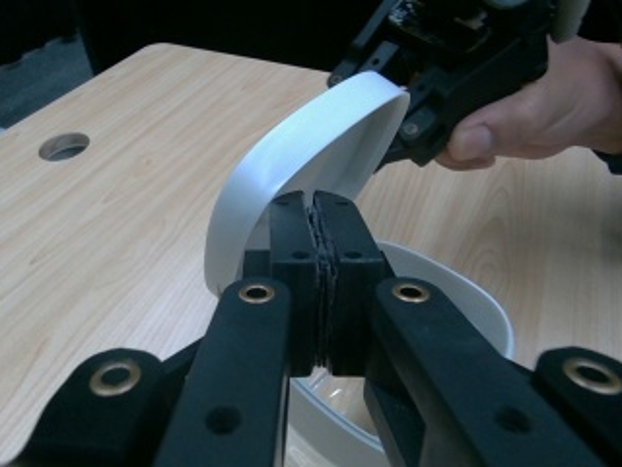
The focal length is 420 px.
Operator: Estimate, in the real 3D scene, the distance from the spot at (269, 179) to the spot at (117, 288).
1. 22.3 cm 2. 4.8 cm 3. 8.0 cm 4. 13.4 cm
Robot: 1
Operator: From the camera's point of view, is the spot at (269, 179) more than 20 cm away?
1. No 2. Yes
Robot: 1
Operator: Please tell me whether the spot at (61, 74) or the spot at (496, 127) is farther from the camera.
1. the spot at (496, 127) 2. the spot at (61, 74)
Robot: 2
